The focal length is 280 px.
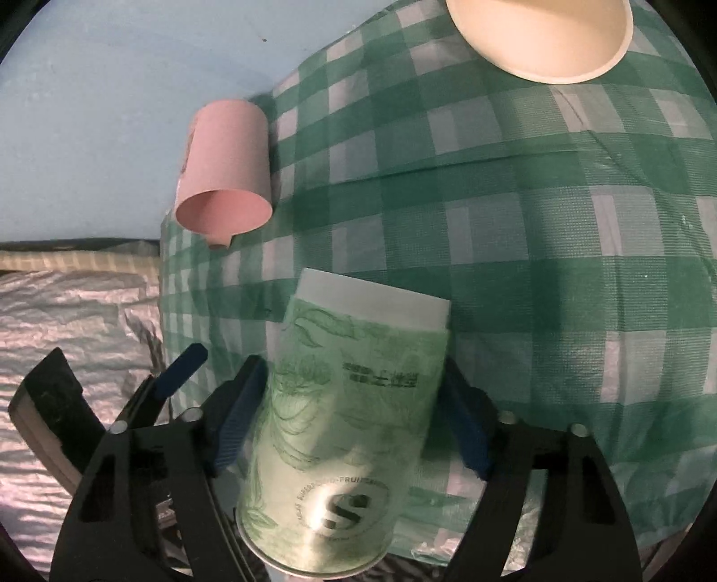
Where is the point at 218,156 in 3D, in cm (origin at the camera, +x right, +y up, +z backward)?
(-8.6, 9.0, -15.4)

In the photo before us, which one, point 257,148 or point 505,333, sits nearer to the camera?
point 505,333

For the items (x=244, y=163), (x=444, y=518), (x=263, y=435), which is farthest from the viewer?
(x=244, y=163)

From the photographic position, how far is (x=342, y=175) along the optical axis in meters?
0.160

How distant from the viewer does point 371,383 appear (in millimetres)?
83

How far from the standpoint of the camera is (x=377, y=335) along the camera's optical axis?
8.6cm

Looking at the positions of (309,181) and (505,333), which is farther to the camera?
(309,181)

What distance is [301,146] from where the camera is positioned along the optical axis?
0.607ft

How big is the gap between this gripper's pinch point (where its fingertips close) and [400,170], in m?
0.104

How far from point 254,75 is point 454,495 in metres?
0.358

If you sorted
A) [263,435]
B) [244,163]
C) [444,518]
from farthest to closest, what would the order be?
[244,163]
[444,518]
[263,435]

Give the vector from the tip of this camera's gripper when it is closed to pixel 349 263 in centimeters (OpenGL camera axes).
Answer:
(0.0, 5.2, -2.7)

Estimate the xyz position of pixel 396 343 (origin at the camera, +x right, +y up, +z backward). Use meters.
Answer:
(0.015, -0.017, -0.086)

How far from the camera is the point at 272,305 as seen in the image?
7.87 inches

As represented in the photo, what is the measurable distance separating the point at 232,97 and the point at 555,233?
0.298m

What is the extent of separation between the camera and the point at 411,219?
0.433 feet

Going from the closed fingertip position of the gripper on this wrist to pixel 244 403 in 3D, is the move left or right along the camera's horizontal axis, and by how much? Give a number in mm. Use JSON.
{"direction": "left", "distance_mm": 38}

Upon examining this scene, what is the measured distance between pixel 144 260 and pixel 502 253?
641mm

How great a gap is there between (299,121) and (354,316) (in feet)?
0.593

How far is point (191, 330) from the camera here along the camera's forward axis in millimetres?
314

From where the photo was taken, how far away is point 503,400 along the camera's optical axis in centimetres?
10.2

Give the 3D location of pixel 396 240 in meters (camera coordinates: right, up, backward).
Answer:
(0.024, 0.026, -0.138)

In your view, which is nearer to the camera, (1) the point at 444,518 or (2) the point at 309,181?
(1) the point at 444,518

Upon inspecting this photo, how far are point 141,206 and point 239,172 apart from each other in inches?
14.95

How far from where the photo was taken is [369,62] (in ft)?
0.483

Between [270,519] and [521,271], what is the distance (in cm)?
13.9

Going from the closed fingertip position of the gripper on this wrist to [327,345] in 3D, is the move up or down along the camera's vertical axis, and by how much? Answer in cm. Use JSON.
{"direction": "up", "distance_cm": 1.9}
